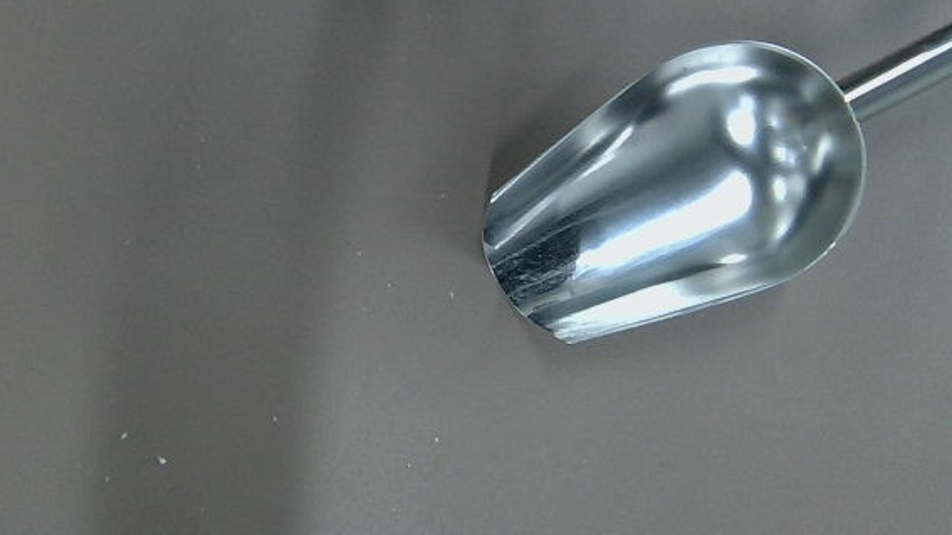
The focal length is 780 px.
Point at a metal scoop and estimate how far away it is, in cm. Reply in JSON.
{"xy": [707, 185], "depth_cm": 31.3}
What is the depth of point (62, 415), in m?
0.332
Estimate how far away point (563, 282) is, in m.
0.322
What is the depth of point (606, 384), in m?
0.336
